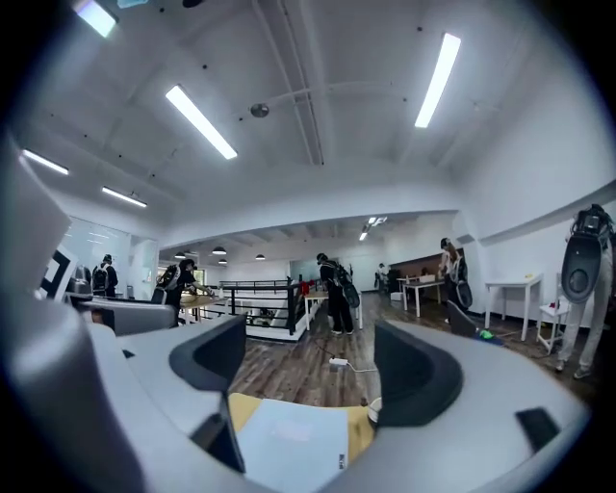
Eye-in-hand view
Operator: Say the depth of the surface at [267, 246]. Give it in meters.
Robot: 5.778m
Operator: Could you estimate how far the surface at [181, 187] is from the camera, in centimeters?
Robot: 320.3cm
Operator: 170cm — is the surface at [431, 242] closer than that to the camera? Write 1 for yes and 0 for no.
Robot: 0
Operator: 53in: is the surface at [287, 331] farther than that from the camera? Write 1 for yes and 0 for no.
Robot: 1
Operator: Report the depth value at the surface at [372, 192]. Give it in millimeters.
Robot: 2656mm
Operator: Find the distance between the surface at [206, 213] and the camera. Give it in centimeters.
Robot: 336.1cm
